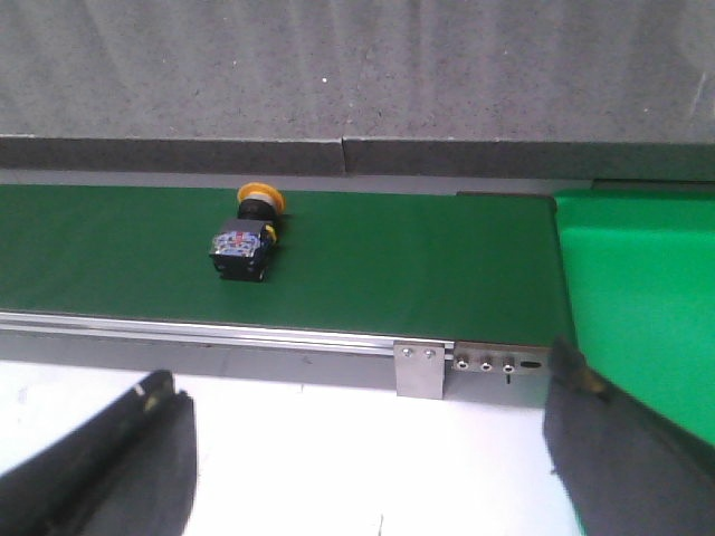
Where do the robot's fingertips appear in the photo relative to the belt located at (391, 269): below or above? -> Below
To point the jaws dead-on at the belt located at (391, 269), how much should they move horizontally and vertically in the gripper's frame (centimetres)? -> 2 cm right, 8 cm down
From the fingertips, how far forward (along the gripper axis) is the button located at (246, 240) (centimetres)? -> 28 cm
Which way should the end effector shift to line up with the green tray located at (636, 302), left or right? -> Right
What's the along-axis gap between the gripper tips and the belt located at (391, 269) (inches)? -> 11 in
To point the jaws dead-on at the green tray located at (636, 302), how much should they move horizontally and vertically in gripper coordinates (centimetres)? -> 22 cm right, 12 cm down
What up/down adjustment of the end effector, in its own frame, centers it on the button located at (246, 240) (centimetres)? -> 6 cm down
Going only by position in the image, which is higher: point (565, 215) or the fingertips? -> Point (565, 215)
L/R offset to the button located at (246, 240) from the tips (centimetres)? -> 8 cm left
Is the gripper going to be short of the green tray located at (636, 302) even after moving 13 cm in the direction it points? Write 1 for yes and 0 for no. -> 1
